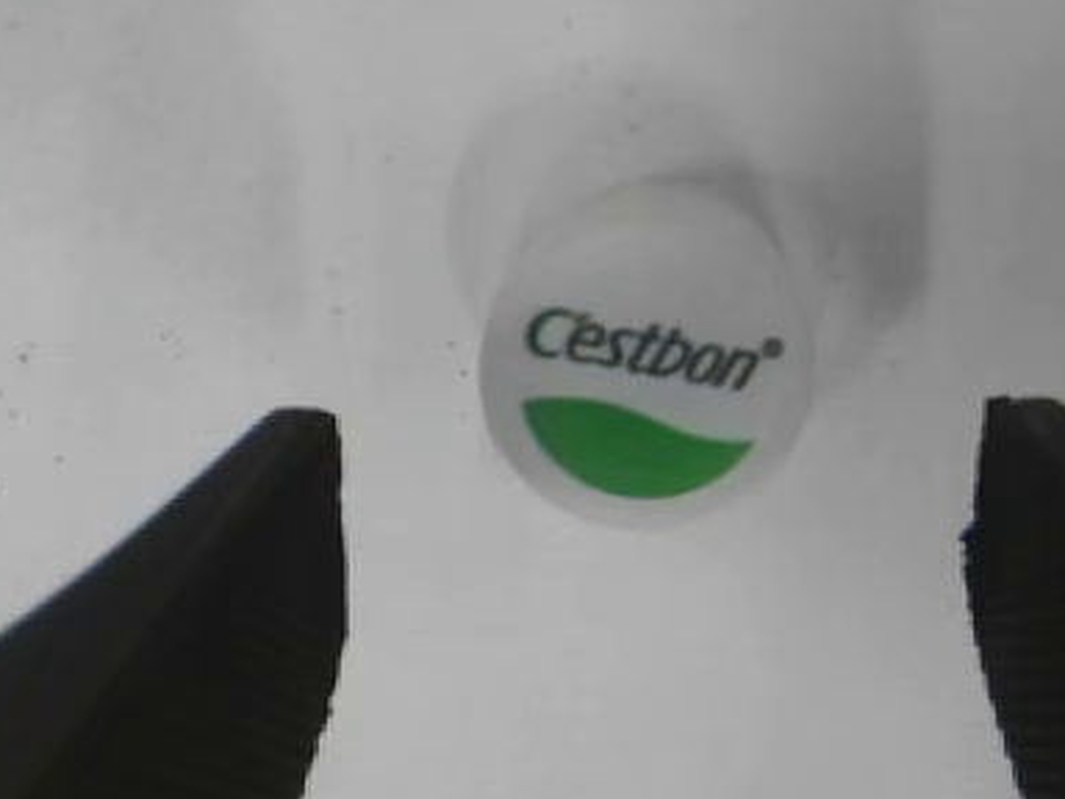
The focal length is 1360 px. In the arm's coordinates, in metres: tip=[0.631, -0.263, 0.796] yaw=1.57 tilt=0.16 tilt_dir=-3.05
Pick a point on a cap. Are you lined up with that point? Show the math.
Cap: at (639, 356)
Spot straight below the gripper: (668, 508)
Gap right in the image ≈ -0.002 m
Gap up in the image ≈ 0.016 m
Image right, in the arm's axes = (cos(yaw), sin(yaw)) = (cos(1.57), sin(1.57)) = (0.001, 1.000)
Image up, in the arm's axes = (-sin(yaw), cos(yaw)) = (-1.000, 0.001)
Move = gap right · image right + gap up · image up = -0.002 · (0.001, 1.000) + 0.016 · (-1.000, 0.001) = (-0.016, -0.002) m
New position = tip + move = (0.631, -0.263) + (-0.016, -0.002) = (0.615, -0.265) m
Distance to move = √((-0.016)² + (-0.002)²) = 0.016 m
Lined up (within 0.02 m)? 0.016 < 0.02, so yes
